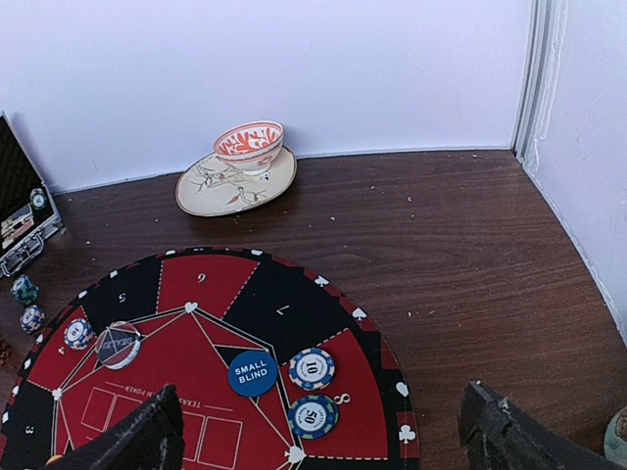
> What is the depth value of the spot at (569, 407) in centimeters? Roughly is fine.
Approx. 22 centimetres
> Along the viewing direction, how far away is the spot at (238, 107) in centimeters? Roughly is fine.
Approx. 53 centimetres
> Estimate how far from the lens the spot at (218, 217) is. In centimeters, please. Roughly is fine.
Approx. 47 centimetres
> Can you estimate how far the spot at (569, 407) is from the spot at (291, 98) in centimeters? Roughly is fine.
Approx. 56 centimetres
